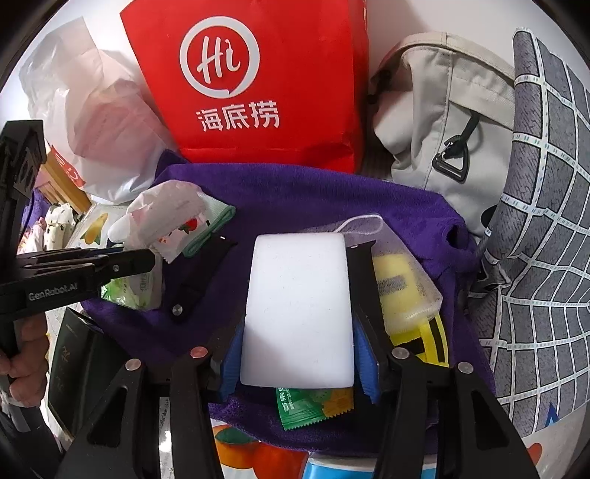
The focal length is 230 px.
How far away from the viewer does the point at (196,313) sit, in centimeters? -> 17.5 cm.
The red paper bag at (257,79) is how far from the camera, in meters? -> 0.156 m.
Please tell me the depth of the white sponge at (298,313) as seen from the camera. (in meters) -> 0.100 m.
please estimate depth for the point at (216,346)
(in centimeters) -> 7.7 cm.
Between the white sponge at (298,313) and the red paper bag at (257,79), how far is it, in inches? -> 7.1 in.
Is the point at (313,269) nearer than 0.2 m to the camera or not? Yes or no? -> Yes.
